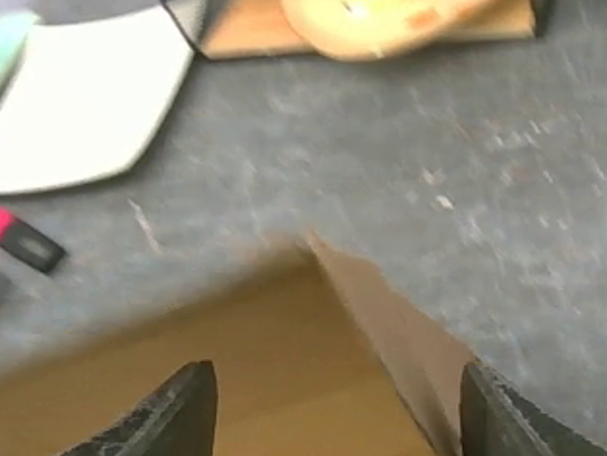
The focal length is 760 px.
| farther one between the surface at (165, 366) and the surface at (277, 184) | the surface at (277, 184) |
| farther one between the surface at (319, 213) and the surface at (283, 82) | the surface at (283, 82) |
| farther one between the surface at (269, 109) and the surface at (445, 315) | the surface at (269, 109) |
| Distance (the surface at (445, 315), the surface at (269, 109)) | 25 centimeters |
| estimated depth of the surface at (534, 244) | 41 centimeters |
